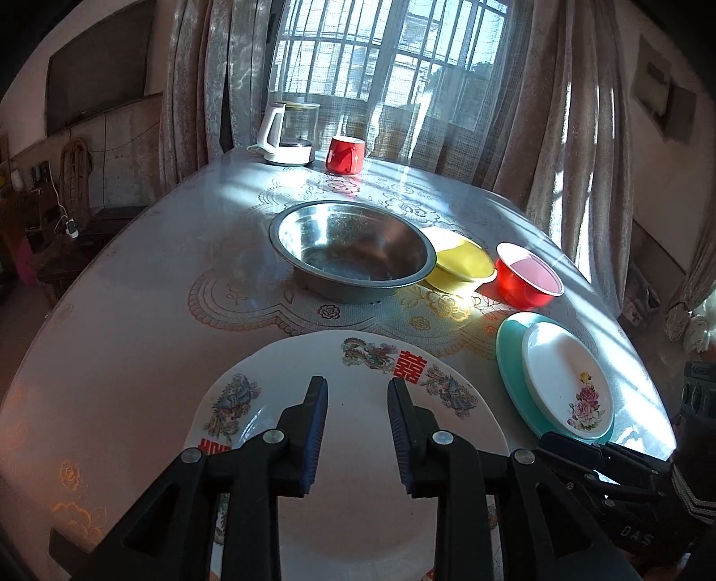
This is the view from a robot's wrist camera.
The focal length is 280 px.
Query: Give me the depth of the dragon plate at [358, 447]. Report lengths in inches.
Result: 6.6 in.
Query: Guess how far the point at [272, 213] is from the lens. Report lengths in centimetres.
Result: 39.6 cm.
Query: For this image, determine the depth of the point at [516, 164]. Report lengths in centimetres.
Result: 85.2 cm.
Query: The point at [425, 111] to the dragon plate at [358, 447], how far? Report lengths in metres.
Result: 1.173 m.
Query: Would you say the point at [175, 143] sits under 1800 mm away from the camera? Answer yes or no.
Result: Yes.
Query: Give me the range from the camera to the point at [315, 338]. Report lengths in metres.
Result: 0.191 m.
